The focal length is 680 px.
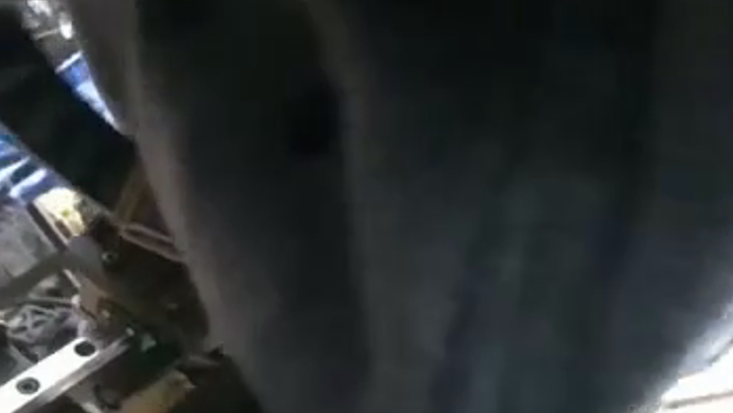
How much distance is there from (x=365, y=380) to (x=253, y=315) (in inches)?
0.51

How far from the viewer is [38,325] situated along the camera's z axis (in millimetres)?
188

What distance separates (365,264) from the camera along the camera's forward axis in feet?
0.215

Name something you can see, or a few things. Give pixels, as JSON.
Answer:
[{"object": "blue knit", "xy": [489, 182]}]

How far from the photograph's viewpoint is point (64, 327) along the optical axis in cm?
19.2

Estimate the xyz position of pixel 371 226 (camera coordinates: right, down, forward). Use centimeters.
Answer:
(0.0, 0.2, 6.4)

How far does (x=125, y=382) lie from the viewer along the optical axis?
0.611ft

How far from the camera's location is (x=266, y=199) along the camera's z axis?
6.8 centimetres

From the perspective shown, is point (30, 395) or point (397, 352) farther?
point (30, 395)

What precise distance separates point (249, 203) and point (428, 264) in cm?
1.9

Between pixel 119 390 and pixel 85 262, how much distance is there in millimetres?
44

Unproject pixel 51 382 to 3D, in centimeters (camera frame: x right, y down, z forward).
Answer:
(-8.5, 4.8, 17.3)

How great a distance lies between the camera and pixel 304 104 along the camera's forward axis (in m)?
0.065

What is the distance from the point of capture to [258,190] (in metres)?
0.068

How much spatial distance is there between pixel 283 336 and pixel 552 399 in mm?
26

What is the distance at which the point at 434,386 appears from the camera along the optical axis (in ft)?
0.216
